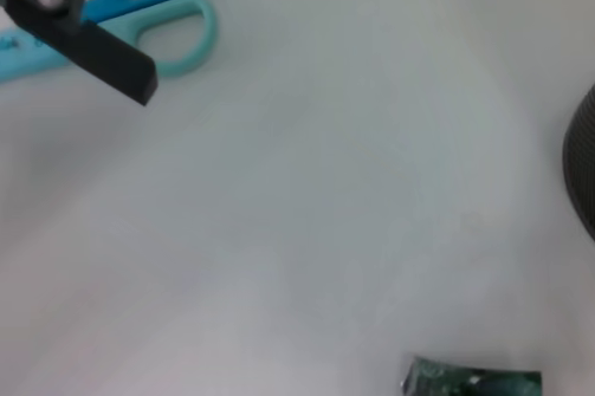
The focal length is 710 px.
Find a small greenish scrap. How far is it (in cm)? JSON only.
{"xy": [429, 377], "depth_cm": 21.4}
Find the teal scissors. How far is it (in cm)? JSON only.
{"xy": [11, 53], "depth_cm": 25.8}
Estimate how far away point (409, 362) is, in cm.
22.0
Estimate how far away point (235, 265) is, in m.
0.234
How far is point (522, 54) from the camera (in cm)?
24.8
